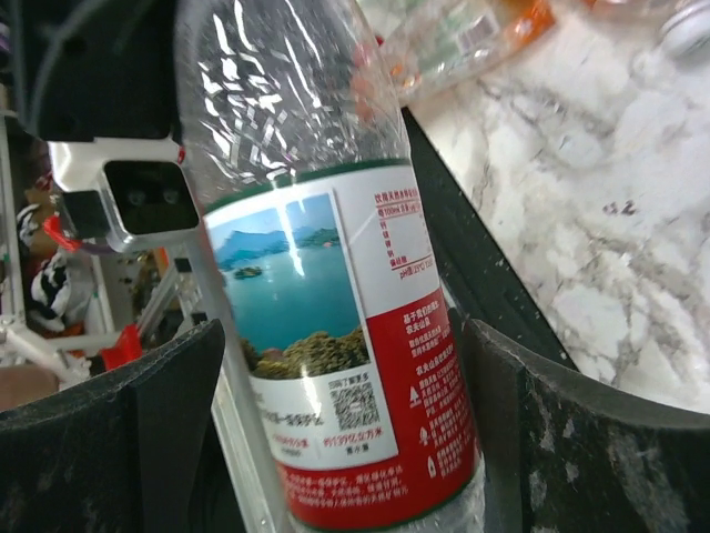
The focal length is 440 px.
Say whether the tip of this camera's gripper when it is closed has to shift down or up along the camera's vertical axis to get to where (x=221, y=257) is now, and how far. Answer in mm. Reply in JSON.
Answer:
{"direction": "up", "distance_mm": 23}

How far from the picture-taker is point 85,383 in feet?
0.296

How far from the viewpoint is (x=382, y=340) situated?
0.357ft

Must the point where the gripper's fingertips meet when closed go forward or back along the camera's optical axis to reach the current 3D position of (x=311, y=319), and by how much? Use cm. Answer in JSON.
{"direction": "back", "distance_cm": 4.1}

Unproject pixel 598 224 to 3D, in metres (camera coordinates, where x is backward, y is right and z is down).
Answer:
(-0.313, 0.174, -0.033)

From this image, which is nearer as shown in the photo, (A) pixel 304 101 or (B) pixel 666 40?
(A) pixel 304 101

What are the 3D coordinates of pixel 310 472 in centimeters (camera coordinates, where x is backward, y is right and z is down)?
(-11.3, -1.3, 5.3)

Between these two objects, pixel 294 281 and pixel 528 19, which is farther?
pixel 528 19

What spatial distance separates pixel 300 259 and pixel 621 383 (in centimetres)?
29.4

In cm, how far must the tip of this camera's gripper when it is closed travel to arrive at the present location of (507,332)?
25.5

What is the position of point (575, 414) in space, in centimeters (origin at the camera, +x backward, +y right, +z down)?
(-7.0, 3.5, 2.3)

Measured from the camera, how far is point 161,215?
0.727ft

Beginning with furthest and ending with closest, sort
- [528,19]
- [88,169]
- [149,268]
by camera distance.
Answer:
[149,268] > [528,19] > [88,169]

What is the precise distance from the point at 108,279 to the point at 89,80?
222.2cm

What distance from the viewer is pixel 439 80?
367 mm

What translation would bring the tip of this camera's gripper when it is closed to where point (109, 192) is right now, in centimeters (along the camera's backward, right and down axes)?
(-5.7, -11.3, -5.6)

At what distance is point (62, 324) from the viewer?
70.38 inches

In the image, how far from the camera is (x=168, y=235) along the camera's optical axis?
8.81 inches

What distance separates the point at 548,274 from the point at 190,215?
0.866ft

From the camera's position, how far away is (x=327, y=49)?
11.4 centimetres

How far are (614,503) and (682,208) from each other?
0.284 m

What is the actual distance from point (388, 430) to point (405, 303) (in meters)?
0.032

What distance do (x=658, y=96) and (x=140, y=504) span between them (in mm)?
353

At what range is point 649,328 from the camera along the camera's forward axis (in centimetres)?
29.2

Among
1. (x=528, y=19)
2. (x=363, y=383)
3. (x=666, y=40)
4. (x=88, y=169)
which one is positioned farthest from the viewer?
(x=528, y=19)

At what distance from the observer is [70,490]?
0.070m
